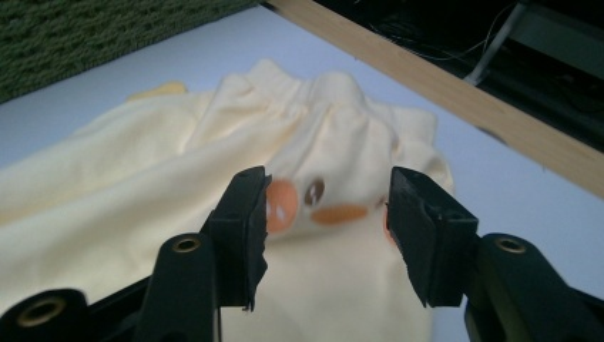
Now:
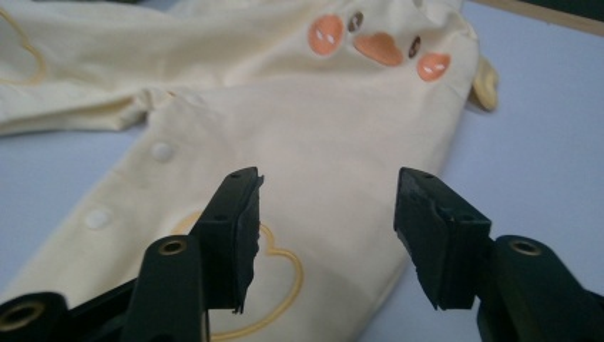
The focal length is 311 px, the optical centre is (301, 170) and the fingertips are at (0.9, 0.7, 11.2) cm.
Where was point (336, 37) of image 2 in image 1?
[290, 214]
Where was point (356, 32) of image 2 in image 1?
[315, 207]
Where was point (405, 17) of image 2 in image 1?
[374, 179]
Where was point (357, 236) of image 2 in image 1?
out of view
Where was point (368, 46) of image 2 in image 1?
[328, 217]
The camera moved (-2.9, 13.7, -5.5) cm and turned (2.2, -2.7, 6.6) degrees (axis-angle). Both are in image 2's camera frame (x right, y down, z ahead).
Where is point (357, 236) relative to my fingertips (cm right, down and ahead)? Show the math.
In image 1: out of view, so can't triangulate
Depth by eye ≈ 15.0 cm
Right of the camera = (x - centre x) · depth / focal length = (357 - 301) · 15.0 / 311 = 2.7 cm
Down from the camera = (y - centre y) · depth / focal length = (236 - 170) · 15.0 / 311 = 3.2 cm
Offset = (right, down, depth) - fingertips = (2.7, 3.2, 15.0) - (0.9, 0.7, 11.2) = (1.8, 2.5, 3.8) cm
Between the fingers? no
